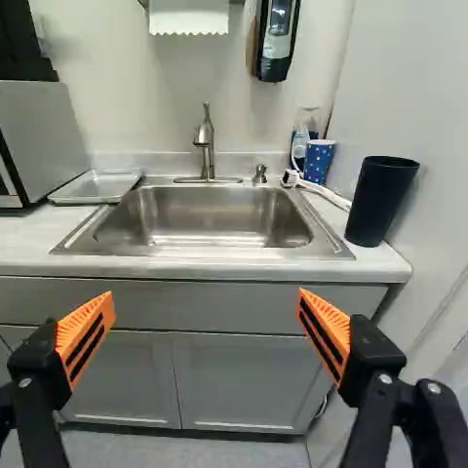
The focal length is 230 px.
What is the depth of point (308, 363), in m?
0.63
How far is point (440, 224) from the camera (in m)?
0.38
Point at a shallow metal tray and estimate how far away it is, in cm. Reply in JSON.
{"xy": [97, 185], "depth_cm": 85.4}
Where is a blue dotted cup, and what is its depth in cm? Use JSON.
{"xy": [318, 162], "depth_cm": 76.4}
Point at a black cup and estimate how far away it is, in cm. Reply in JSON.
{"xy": [380, 200], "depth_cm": 43.8}
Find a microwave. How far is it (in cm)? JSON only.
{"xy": [28, 137], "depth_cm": 63.4}
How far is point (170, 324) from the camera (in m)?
0.55
